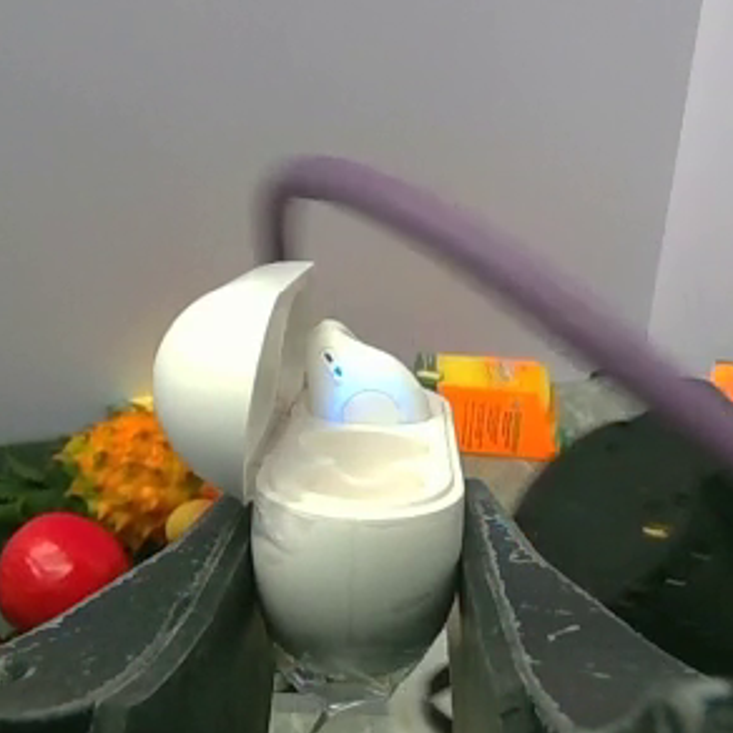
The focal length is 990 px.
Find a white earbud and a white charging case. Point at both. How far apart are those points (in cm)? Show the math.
White earbud: at (360, 385), depth ≈ 13.4 cm
White charging case: at (355, 503), depth ≈ 10.5 cm
Difference across the image ≈ 1.2 cm
Depth difference = 13.4 - 10.5 = 2.9 cm
Straight-line distance = √(difference across the image² + depth difference²) = √(1.2² + 2.9²) = 3.1 cm
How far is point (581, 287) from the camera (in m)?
1.051
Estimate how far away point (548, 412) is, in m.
0.881
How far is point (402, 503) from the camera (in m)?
0.106
